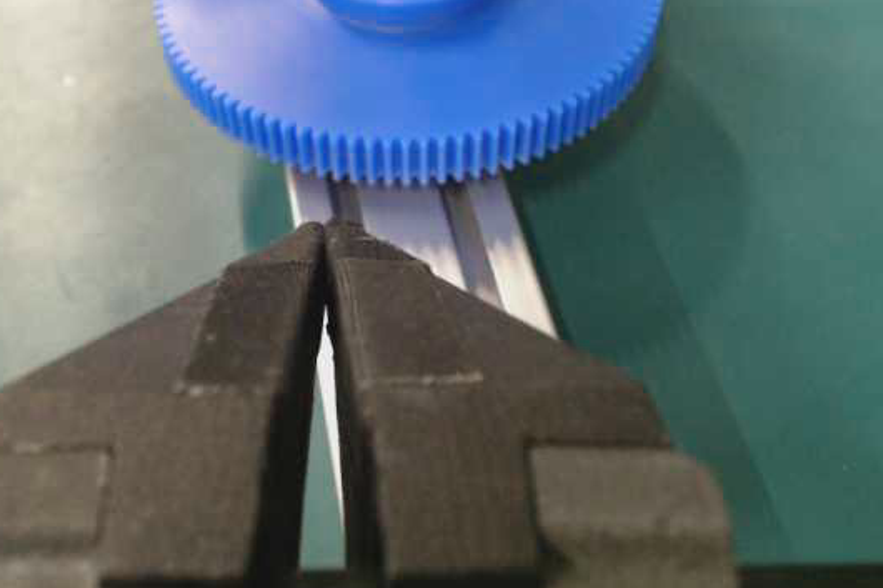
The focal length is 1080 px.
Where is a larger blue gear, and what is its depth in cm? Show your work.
Position in the image: (480, 94)
Edges: (155, 10), (660, 10)
Size in pixels = 660 - 155 = 505 px
True size ≈ 14.3 cm
Distance from the camera = focal length × true size / size in pixels = 1080 × 14.3 / 505 = 30.6 cm
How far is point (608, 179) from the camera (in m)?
0.330
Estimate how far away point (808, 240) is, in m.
0.309
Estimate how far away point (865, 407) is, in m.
0.273
